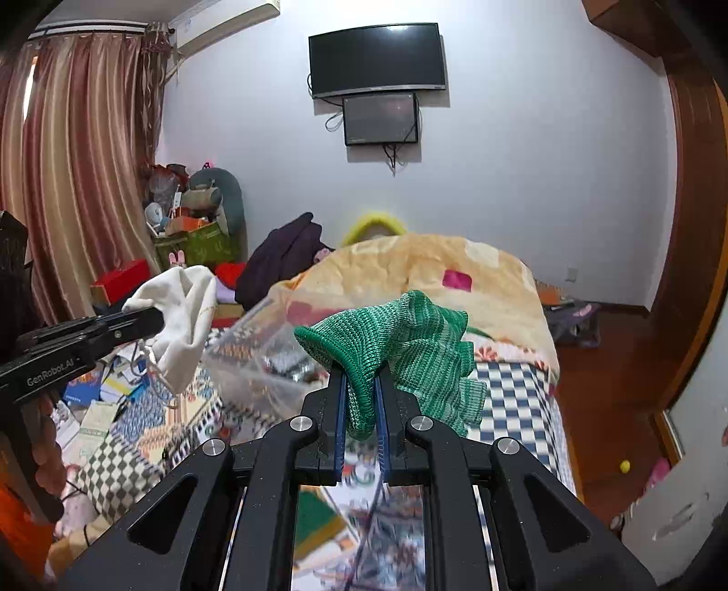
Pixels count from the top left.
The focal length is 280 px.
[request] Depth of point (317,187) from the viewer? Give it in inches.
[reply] 61.9 in
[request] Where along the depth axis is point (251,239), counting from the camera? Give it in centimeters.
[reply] 184.0 cm
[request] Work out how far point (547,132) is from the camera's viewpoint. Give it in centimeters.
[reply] 106.8 cm
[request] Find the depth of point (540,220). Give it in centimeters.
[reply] 133.0 cm
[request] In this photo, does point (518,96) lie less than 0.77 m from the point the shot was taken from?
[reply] no
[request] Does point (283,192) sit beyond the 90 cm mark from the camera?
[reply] yes
